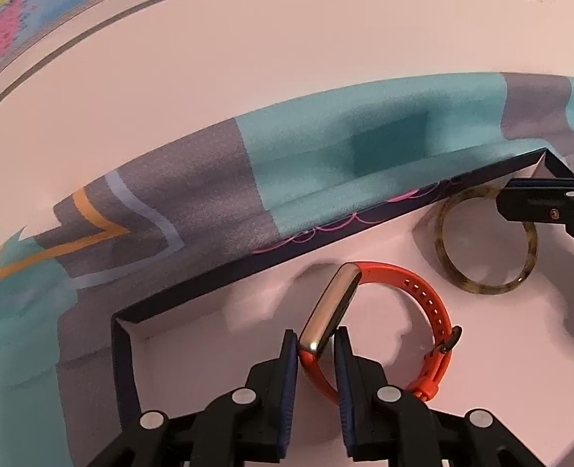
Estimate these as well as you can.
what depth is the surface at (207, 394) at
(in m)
about 0.123 m

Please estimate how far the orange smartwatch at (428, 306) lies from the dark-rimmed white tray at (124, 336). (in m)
about 0.145 m

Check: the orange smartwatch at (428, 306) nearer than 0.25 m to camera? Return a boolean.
true

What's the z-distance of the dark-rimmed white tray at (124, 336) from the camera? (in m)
about 0.125 m

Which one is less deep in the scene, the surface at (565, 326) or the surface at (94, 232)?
the surface at (565, 326)

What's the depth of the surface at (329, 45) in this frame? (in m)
about 0.172 m

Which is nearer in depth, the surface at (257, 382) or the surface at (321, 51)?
the surface at (257, 382)

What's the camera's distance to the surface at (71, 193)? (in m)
about 0.175 m

